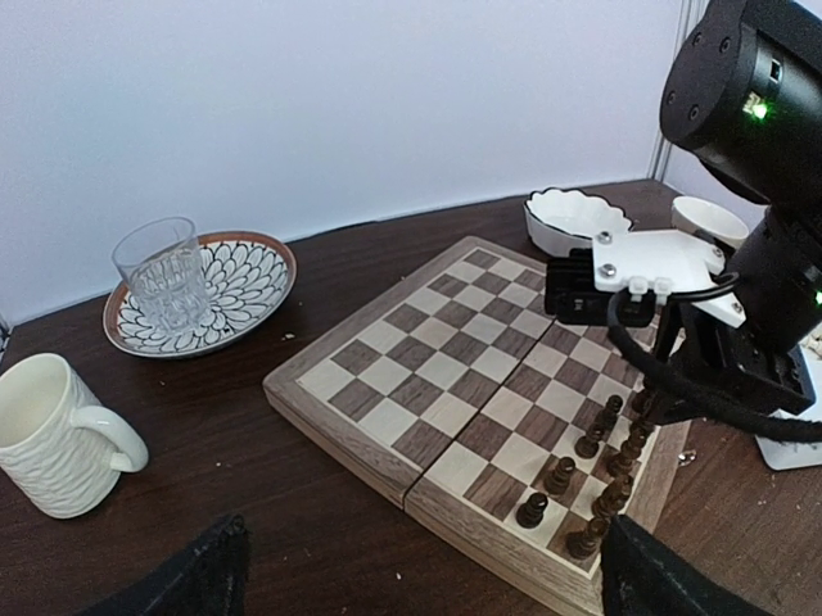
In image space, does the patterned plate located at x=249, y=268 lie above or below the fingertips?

above

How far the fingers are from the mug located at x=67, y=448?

around 10.4 inches

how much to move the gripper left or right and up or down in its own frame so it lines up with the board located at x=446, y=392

0.5 inches right, 3.4 inches down

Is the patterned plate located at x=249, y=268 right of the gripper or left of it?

left

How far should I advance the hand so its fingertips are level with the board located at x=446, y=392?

around 7.8 inches

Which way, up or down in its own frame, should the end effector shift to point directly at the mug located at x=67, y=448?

down

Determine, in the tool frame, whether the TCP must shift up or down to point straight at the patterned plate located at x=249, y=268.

down

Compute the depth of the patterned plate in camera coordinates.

around 17.6 inches

